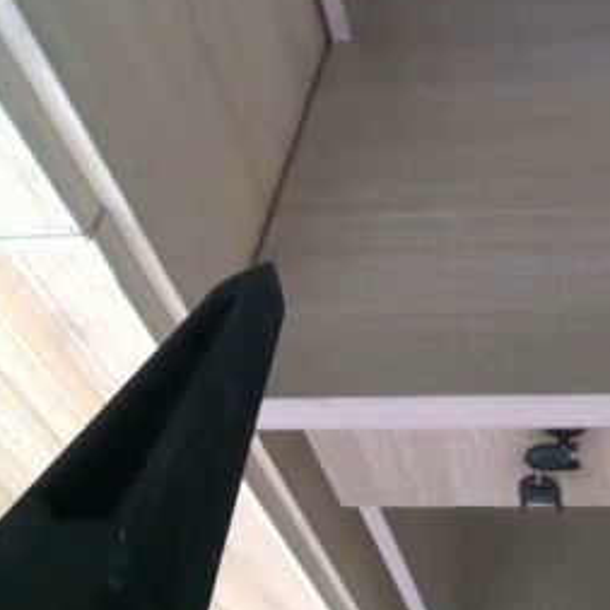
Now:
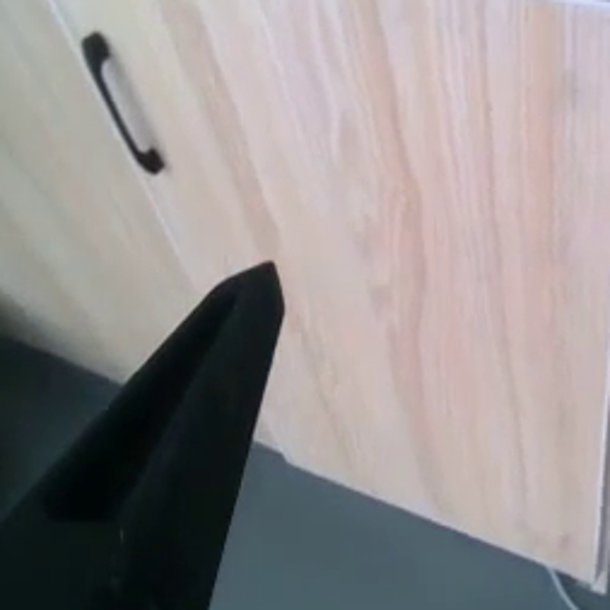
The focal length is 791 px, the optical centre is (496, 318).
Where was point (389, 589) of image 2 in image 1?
out of view
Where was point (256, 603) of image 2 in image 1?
out of view
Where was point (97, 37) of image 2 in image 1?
out of view
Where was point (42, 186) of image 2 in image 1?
out of view
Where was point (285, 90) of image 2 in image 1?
out of view
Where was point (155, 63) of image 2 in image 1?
out of view
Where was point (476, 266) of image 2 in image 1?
hidden
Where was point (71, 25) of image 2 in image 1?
out of view
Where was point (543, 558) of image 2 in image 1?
out of view
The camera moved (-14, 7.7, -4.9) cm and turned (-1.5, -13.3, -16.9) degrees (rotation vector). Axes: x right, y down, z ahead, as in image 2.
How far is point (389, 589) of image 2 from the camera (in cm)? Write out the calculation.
In image 1: out of view, so can't triangulate
Estimated depth ≈ 101.4 cm
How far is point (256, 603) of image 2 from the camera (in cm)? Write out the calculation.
In image 1: out of view, so can't triangulate
Estimated depth ≈ 101.7 cm
